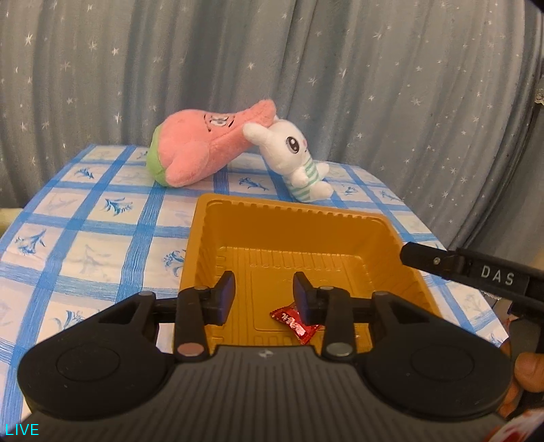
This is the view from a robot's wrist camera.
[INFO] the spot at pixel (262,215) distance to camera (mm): 320
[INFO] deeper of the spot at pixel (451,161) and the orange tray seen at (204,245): spot at pixel (451,161)
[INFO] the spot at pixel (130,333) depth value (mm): 61
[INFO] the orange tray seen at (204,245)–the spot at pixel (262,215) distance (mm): 90
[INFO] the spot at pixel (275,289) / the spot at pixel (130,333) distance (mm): 244
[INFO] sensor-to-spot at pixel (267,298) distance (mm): 281
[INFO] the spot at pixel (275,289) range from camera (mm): 294
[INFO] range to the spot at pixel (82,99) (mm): 485
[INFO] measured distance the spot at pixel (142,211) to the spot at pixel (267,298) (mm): 234
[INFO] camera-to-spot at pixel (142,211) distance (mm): 363
